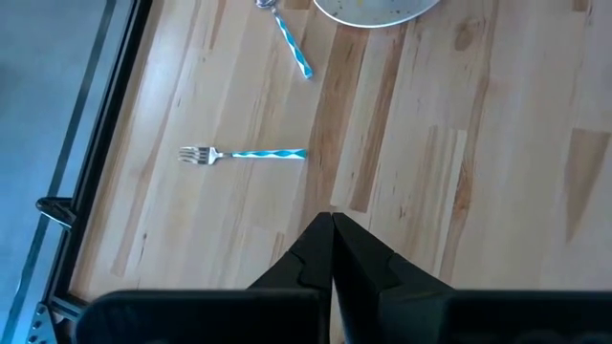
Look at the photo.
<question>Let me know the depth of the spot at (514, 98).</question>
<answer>331mm</answer>
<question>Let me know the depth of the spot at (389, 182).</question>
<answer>356mm</answer>
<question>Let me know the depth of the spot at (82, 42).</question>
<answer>1797mm</answer>
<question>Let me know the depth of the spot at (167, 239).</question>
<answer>428mm</answer>
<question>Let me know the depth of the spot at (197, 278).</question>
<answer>407mm</answer>
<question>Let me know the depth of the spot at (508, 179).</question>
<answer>322mm</answer>
